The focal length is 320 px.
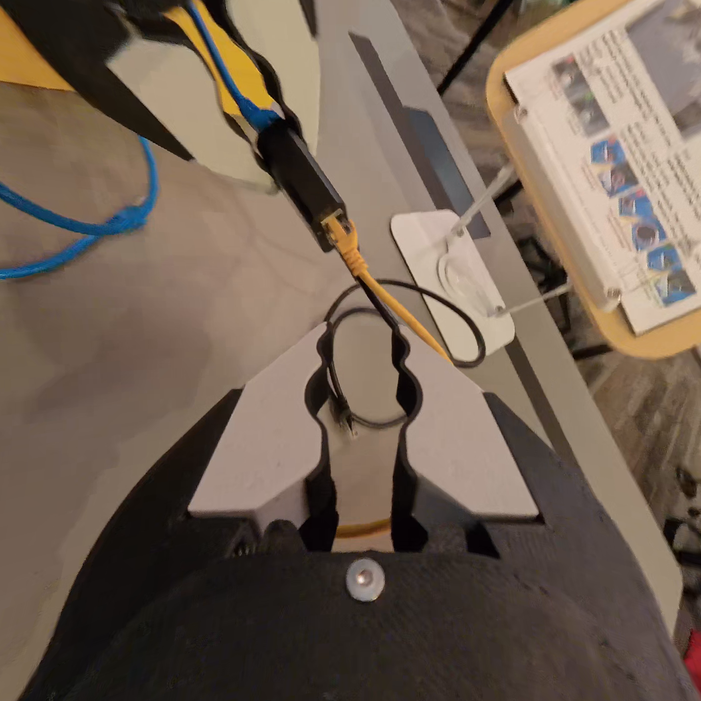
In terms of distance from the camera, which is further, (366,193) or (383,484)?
(366,193)

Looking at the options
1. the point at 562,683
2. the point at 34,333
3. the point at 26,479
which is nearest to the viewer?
the point at 562,683

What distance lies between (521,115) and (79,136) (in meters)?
0.39

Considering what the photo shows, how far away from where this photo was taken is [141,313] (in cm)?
25.5

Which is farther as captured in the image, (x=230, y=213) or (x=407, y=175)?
(x=407, y=175)

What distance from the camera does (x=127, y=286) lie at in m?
0.26

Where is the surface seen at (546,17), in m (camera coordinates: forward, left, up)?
(2.882, -1.758, 2.960)

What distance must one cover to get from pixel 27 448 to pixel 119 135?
10.27 inches

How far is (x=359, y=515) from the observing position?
0.940 feet

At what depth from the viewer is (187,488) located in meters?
0.07

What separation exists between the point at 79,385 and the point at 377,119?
0.52 meters

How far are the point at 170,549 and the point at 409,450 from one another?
50 millimetres

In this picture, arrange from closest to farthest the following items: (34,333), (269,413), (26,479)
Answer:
(269,413) → (26,479) → (34,333)

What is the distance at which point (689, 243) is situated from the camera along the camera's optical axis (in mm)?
288

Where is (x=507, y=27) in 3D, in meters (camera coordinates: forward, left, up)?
(2.968, -1.445, 2.939)

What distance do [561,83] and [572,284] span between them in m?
0.19

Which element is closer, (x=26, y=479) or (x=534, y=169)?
(x=26, y=479)

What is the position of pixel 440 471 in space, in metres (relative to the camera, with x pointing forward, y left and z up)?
(0.069, -0.020, -0.027)

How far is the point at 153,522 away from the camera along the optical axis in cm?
6.1

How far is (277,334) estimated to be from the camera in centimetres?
30.5

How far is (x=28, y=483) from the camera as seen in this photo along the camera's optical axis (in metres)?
0.20

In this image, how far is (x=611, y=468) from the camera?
20.67 inches

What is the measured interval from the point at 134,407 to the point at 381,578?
24.2 centimetres
